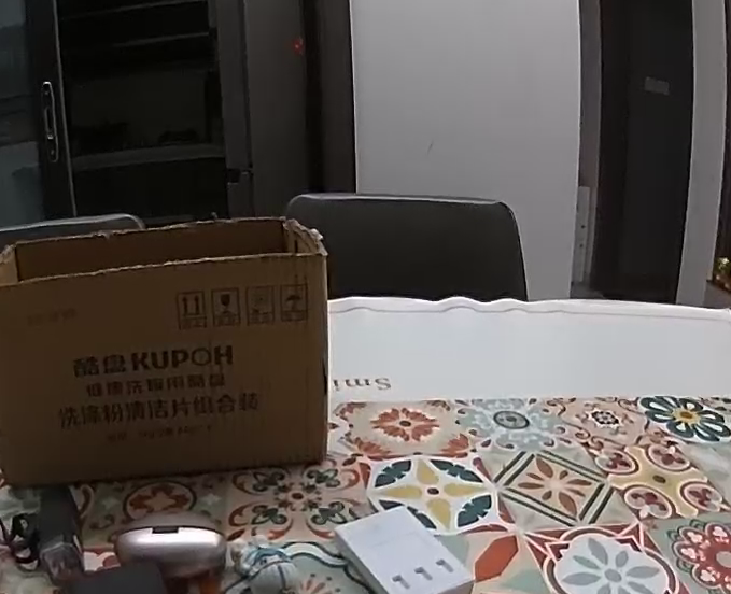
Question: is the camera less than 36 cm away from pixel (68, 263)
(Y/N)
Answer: N

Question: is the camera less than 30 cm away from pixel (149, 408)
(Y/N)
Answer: N

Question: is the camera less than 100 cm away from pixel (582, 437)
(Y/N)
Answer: Y

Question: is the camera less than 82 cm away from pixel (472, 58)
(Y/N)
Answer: N

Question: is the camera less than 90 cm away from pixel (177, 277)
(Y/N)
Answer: Y

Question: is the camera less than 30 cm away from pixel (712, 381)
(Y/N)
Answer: N

